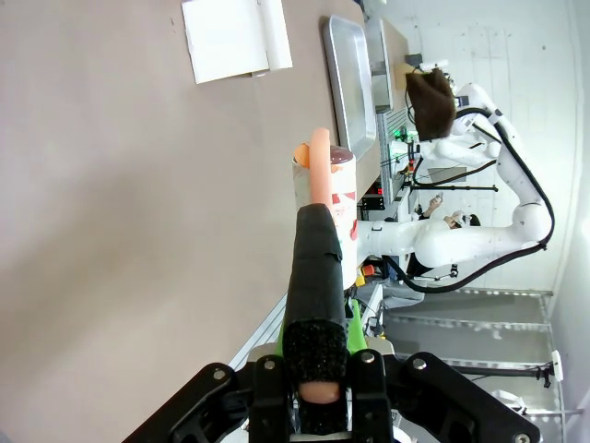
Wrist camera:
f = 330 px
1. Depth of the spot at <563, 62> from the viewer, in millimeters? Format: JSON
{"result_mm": 2703}
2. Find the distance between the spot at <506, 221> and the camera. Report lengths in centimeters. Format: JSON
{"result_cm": 391.4}
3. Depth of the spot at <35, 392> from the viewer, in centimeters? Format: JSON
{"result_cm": 18.5}
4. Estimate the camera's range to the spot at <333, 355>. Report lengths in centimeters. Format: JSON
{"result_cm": 10.9}
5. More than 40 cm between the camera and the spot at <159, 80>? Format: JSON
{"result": false}
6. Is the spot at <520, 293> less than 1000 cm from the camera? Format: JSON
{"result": true}
